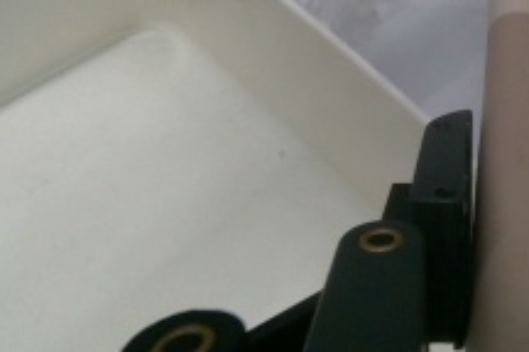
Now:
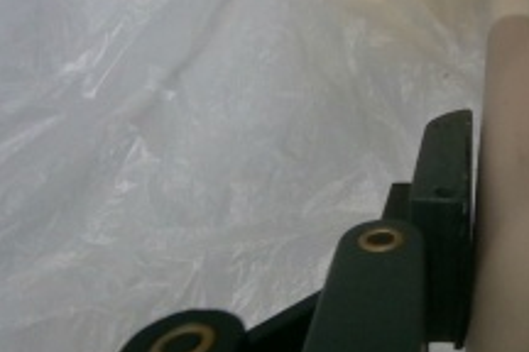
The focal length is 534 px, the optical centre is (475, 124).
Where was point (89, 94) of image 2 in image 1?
out of view
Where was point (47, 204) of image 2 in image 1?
out of view
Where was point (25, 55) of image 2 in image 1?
out of view
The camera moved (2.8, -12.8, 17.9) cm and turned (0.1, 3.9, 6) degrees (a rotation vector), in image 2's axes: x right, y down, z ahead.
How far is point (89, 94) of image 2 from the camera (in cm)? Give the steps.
Same point in image 1: out of view, so can't triangulate
Depth ≈ 16.9 cm
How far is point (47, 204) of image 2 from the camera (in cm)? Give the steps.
Same point in image 1: out of view, so can't triangulate
Depth ≈ 14.9 cm
